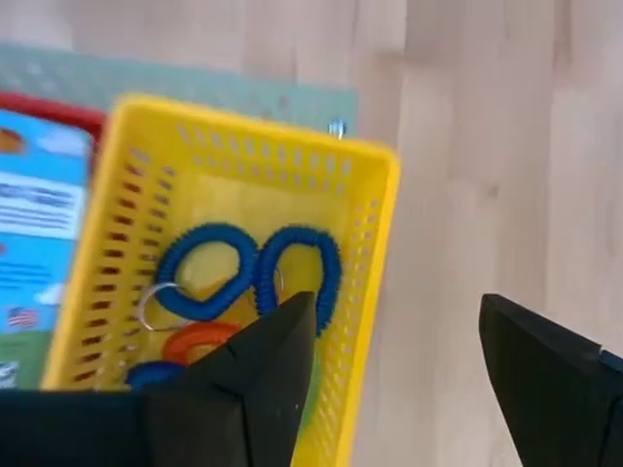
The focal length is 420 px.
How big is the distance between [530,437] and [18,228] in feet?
0.57

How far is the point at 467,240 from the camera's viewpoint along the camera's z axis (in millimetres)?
354

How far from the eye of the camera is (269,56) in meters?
0.37

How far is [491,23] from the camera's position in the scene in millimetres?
371

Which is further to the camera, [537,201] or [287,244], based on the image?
[537,201]

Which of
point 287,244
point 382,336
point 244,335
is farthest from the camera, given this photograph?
point 382,336

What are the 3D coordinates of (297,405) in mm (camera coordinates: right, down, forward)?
(-3, 36, 88)

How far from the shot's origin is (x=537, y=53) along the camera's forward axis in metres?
0.37

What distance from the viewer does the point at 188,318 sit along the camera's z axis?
218mm

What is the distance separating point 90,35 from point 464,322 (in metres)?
0.40

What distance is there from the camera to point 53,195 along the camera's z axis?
0.540ft

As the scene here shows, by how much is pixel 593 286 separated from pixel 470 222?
126 millimetres

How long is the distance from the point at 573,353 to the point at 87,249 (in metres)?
0.17

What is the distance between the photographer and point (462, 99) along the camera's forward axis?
0.36 m

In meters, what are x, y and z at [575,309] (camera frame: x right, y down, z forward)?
(0.233, 0.067, 0.347)

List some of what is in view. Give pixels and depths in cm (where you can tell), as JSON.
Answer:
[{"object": "pale green perforated box", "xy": [262, 94], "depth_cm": 36.8}, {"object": "yellow slotted basket", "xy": [236, 170]}]

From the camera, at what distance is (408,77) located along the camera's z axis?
14.49 inches

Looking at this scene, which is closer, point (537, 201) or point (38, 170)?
point (38, 170)
